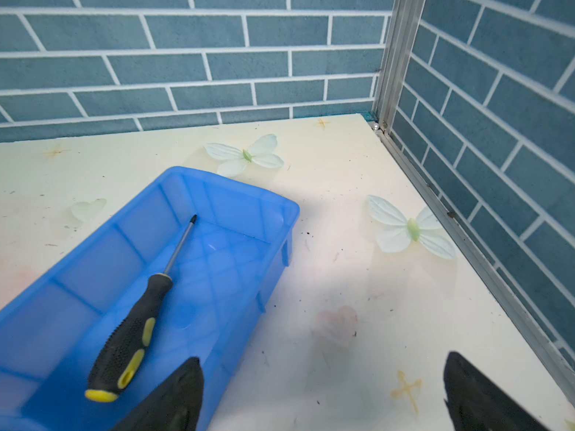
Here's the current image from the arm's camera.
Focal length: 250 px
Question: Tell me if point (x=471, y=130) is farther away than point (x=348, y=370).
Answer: Yes

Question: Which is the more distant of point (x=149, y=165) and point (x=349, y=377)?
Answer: Point (x=149, y=165)

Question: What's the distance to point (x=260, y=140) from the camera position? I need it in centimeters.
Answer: 39.6 centimeters

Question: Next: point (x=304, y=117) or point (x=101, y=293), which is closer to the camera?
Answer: Point (x=101, y=293)

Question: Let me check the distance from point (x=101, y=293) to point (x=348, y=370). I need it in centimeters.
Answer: 20.3 centimeters

